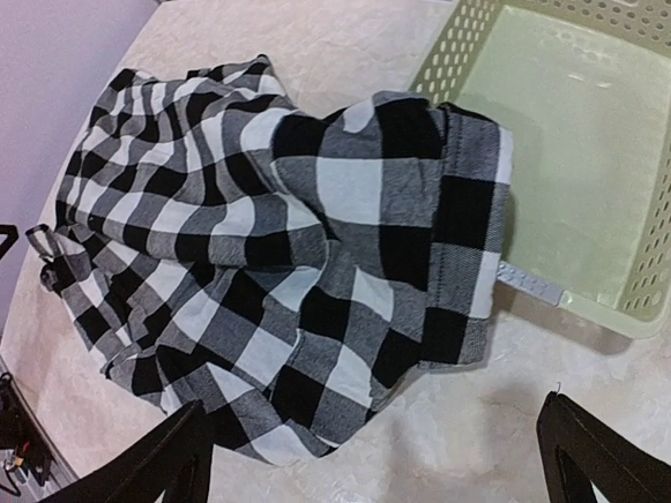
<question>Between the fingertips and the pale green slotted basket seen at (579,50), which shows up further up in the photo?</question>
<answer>The pale green slotted basket seen at (579,50).</answer>
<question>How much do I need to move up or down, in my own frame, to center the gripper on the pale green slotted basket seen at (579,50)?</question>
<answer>Up by 10.7 cm.</answer>
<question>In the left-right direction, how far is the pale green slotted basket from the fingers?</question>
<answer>Right by 20.0 cm.</answer>
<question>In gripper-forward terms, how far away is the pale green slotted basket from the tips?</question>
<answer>Roughly 29.5 cm.</answer>
